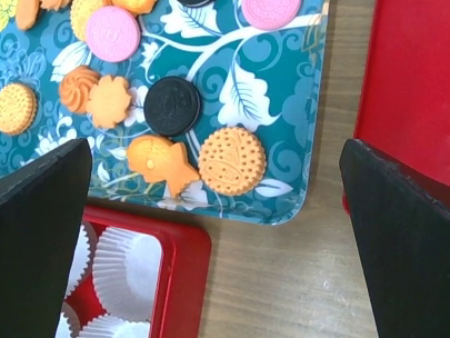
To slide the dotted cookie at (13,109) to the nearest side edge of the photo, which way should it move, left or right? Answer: left
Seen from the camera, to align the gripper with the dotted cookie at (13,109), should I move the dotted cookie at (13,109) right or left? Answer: right
